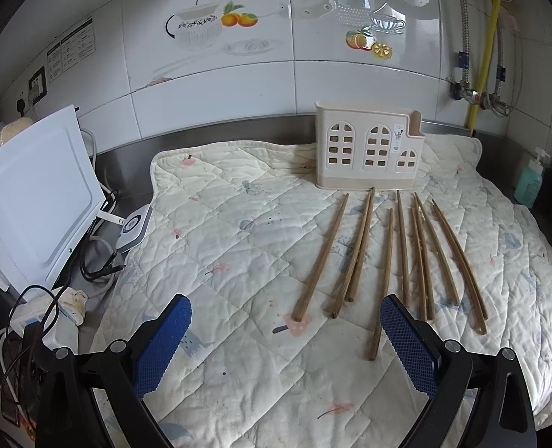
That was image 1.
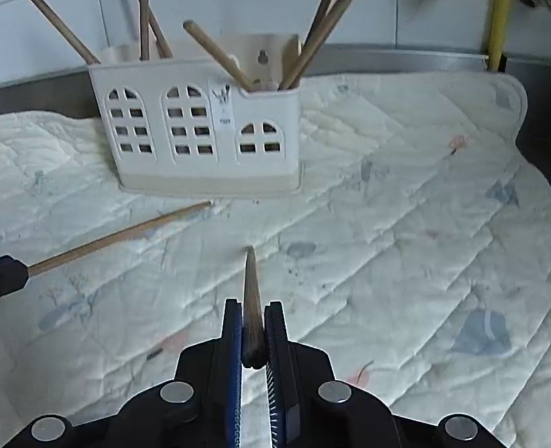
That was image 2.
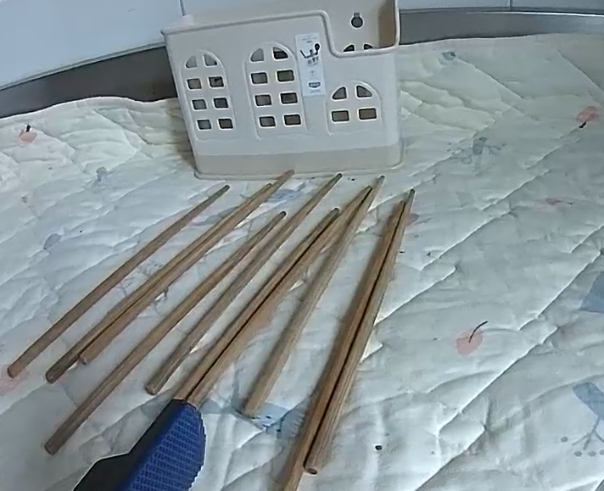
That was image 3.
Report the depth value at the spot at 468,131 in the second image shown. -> Around 44.5 centimetres
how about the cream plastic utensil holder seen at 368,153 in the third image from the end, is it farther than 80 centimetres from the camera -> No
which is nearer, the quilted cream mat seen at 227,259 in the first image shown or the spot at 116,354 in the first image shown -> The spot at 116,354 in the first image shown
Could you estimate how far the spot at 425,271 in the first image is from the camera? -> Around 23.0 centimetres
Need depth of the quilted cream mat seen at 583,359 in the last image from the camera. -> Around 23.4 centimetres
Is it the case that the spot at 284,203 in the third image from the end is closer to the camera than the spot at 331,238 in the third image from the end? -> No
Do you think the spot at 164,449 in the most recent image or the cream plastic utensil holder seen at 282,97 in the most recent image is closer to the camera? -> The spot at 164,449 in the most recent image
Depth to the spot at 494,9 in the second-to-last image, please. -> Around 37.7 centimetres
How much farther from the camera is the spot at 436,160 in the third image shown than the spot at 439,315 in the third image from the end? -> 25.1 centimetres
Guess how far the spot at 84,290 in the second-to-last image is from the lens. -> Around 30.5 centimetres
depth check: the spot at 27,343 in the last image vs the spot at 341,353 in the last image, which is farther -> The spot at 27,343 in the last image
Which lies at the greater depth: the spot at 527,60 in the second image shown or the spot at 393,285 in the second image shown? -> The spot at 527,60 in the second image shown
